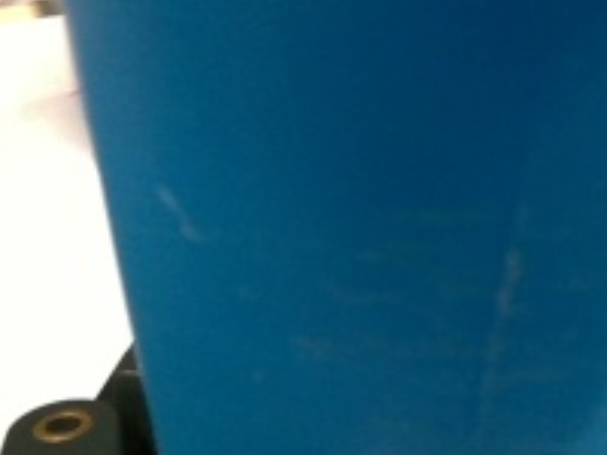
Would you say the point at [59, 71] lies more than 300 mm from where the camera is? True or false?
true
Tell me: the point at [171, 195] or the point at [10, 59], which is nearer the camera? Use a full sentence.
In the depth comparison of the point at [171, 195] and the point at [10, 59], the closer one is the point at [171, 195].
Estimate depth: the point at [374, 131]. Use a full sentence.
The point at [374, 131] has a depth from the camera of 40 mm.
